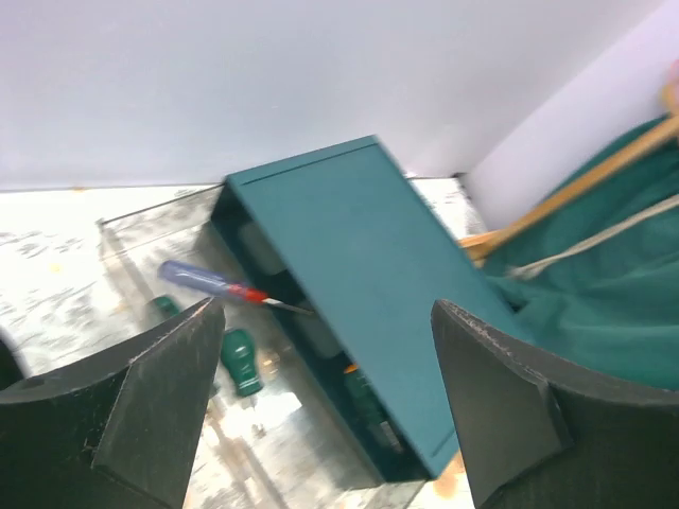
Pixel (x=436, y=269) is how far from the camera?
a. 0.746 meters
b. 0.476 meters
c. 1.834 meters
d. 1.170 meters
b. 0.476 meters
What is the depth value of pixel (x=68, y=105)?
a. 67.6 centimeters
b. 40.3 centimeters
b. 40.3 centimeters
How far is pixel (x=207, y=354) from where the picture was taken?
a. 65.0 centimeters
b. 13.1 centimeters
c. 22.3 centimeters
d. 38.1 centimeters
b. 13.1 centimeters
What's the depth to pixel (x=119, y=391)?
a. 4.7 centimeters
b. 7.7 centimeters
b. 7.7 centimeters
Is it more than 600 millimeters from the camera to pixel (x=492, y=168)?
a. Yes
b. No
a. Yes
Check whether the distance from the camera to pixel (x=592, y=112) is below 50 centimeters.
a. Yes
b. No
b. No
